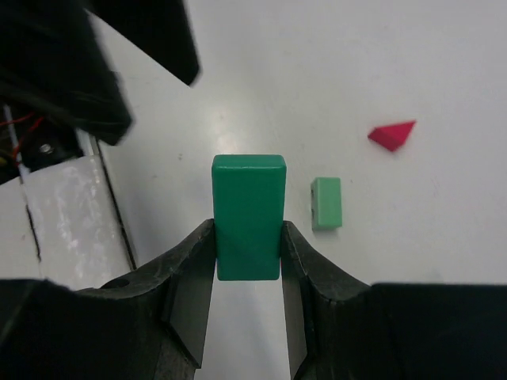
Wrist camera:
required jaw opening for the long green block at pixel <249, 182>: 2.9 cm
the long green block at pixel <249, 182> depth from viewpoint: 12.8 cm
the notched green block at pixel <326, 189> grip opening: 3.4 cm
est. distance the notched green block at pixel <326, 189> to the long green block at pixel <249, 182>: 25.4 cm
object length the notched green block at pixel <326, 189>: 6.1 cm
